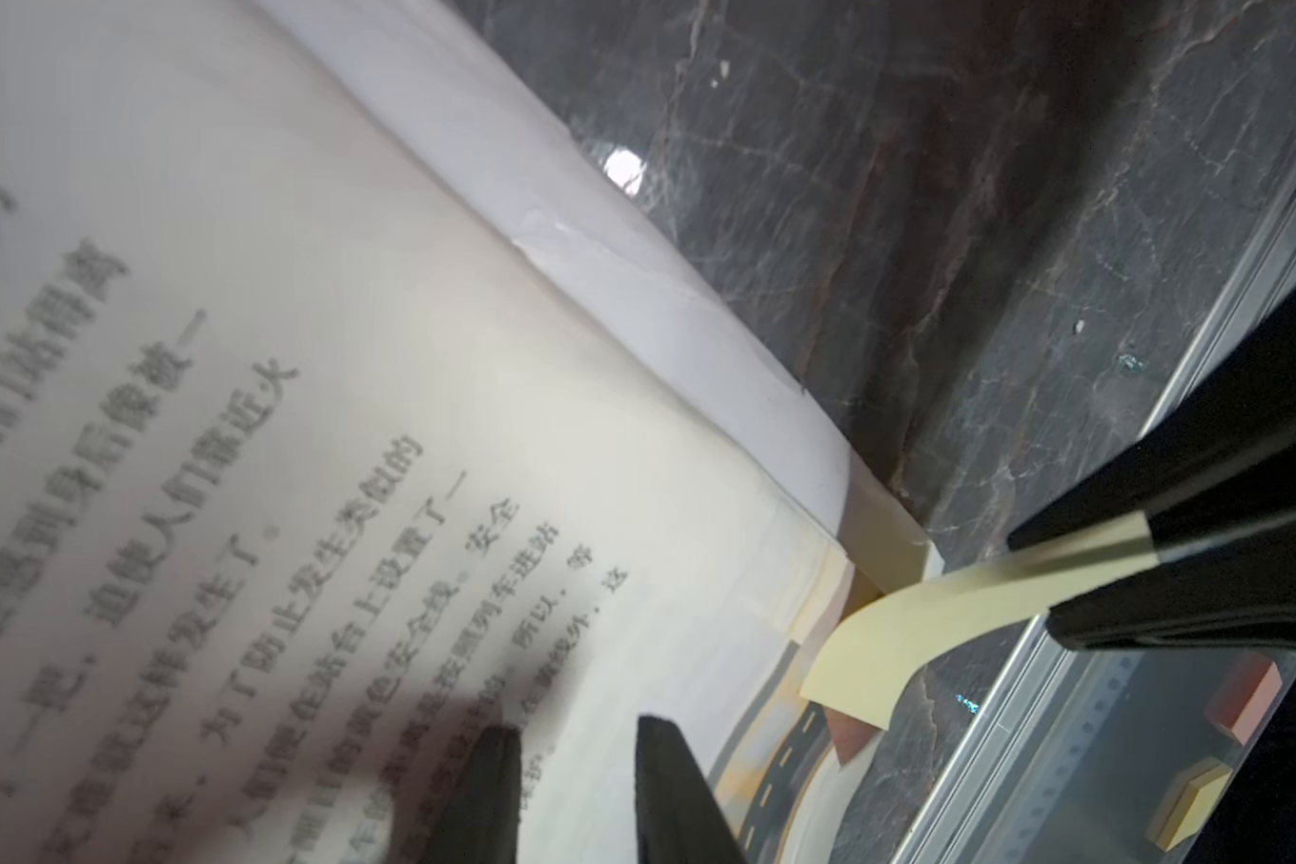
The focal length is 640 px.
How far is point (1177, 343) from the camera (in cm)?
21.8
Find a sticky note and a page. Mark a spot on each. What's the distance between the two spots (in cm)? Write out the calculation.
Sticky note: at (1199, 785), depth ≈ 45.2 cm
Page: at (176, 492), depth ≈ 6.7 cm
Offset across the image ≈ 54.3 cm
Depth offset = 45.2 − 6.7 = 38.5 cm
Distance = √(offset across the image² + depth offset²) = √(54.3² + 38.5²) = 66.6 cm
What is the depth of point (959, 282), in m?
0.149
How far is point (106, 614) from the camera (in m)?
0.067
